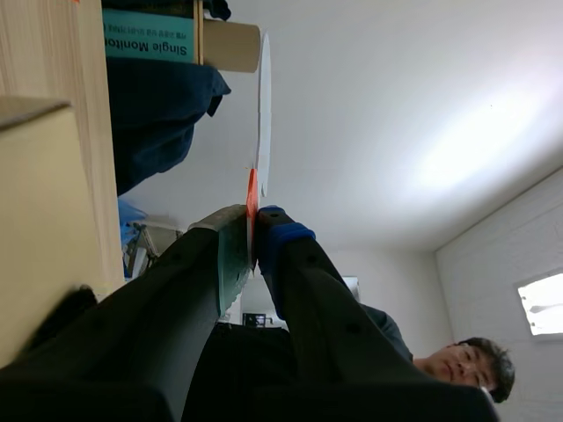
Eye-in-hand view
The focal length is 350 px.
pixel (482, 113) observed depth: 1305 millimeters
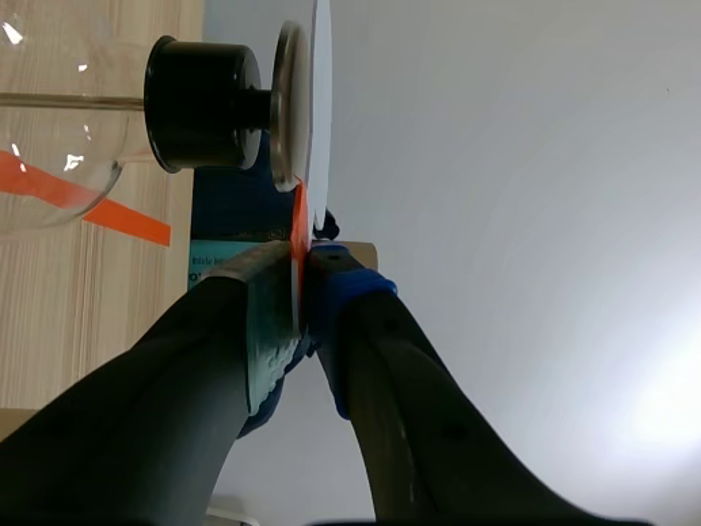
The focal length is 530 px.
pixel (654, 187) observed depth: 1073 millimeters
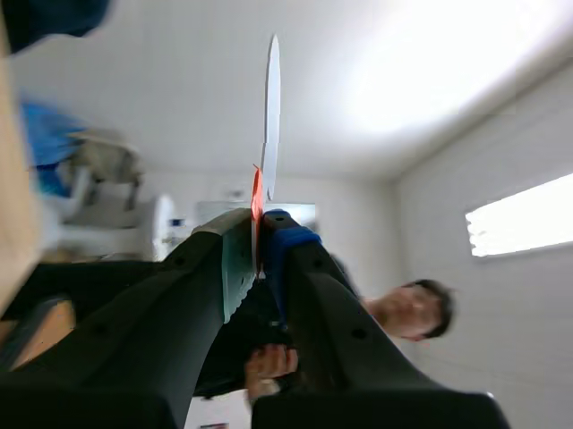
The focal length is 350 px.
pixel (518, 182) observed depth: 1821 millimeters
